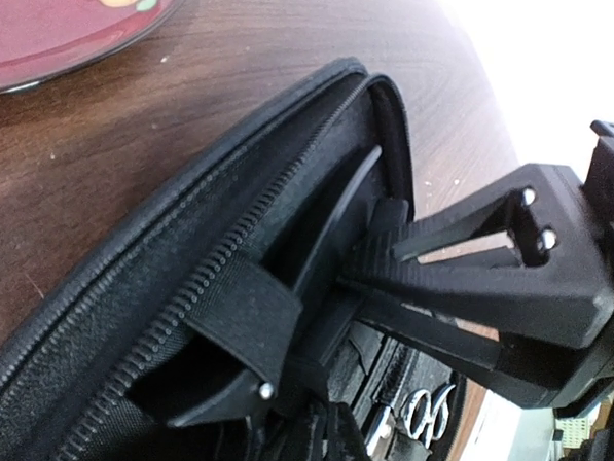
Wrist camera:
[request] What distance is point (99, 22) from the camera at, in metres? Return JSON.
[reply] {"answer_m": 0.08}
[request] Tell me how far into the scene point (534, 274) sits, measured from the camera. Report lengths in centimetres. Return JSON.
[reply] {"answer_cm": 7}
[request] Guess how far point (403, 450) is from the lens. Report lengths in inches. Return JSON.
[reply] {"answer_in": 6}
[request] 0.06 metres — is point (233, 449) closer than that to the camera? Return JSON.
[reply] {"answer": false}
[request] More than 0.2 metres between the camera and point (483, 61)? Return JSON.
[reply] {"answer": true}
